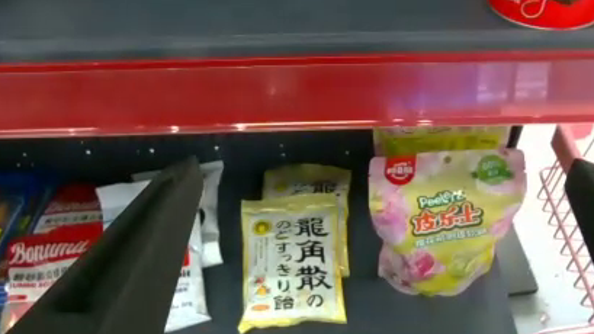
Query: the shelf at (317, 89) further from lens than the spot at pixel (312, 141)
Result: No.
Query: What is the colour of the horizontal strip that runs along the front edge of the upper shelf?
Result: Red.
Query: How far is the spot at pixel (538, 31) to the spot at pixel (344, 228) in mm?
Result: My estimate is 445 mm.
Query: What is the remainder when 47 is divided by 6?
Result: The remainder when 47 is divided by 6 is 5.
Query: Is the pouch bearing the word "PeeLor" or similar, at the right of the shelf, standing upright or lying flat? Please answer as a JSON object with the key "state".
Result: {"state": "upright"}
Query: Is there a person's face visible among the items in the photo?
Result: No, there is not.
Query: The shelf at (317, 89) is how far from the spot at pixel (525, 105) in mm?
Result: Estimated: 114 mm.
